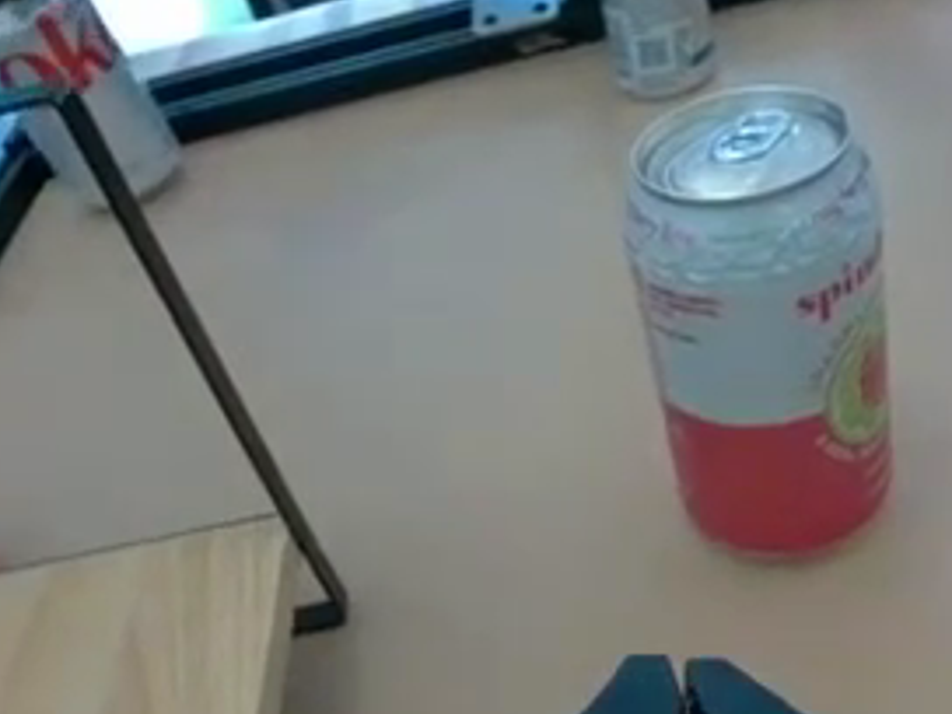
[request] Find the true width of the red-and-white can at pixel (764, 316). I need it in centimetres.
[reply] 6.4 cm
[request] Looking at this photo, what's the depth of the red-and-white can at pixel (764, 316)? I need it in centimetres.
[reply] 27.7 cm
